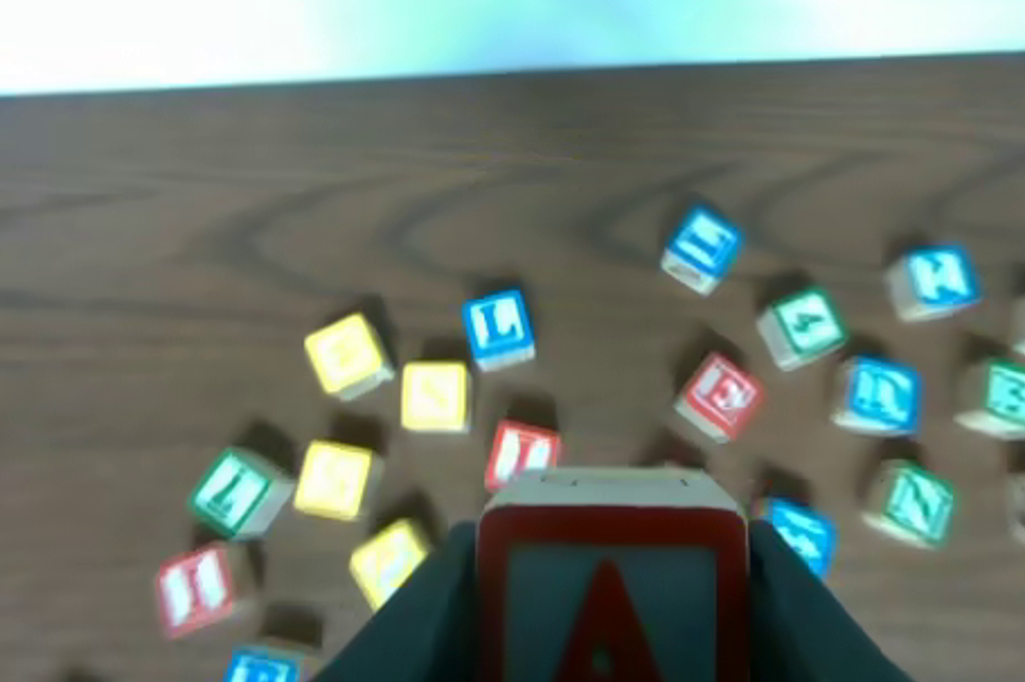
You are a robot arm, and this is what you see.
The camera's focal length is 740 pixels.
* **width across the yellow block seen at (334, 464) (millimetres):** 31
* **the green block seen at (920, 503) width across (millimetres):** 32
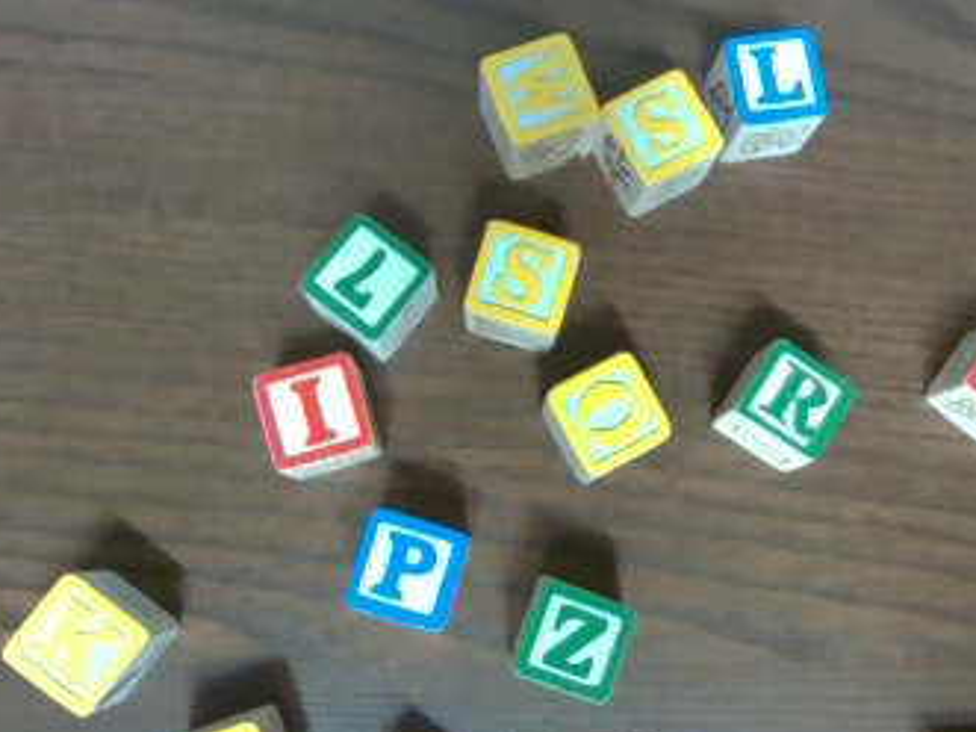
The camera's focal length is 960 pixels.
* **width across the blue block seen at (411, 559) (millimetres):** 31
